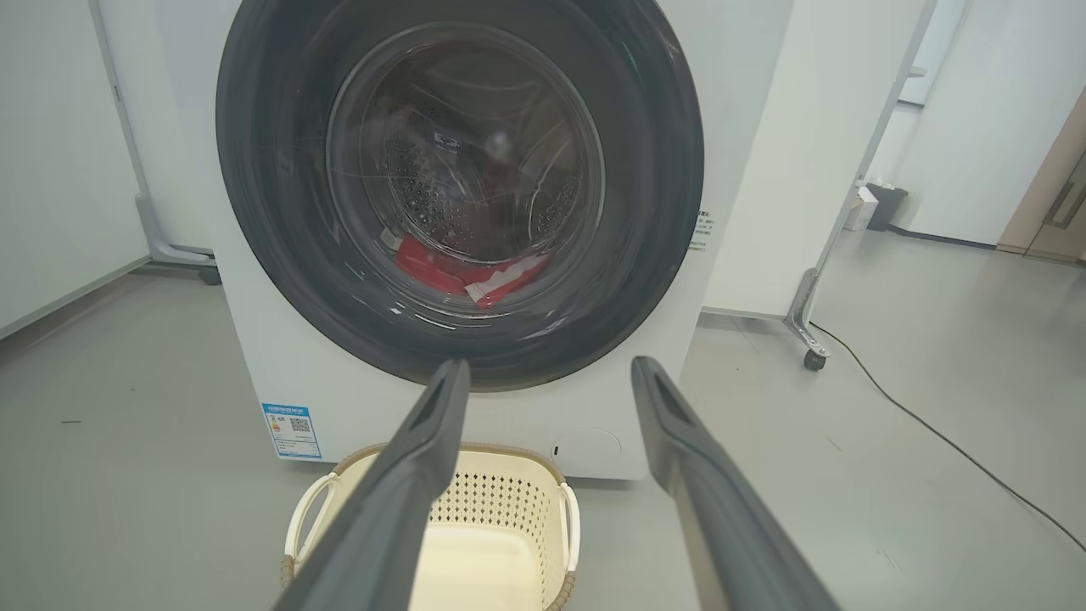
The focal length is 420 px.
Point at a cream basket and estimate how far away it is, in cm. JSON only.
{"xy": [499, 552], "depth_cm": 49.5}
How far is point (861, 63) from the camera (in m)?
0.827
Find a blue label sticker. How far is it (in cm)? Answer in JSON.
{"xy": [288, 418], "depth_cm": 53.0}
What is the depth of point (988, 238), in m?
2.285
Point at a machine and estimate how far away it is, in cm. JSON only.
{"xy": [469, 155], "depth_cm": 43.4}
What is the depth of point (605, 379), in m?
0.501
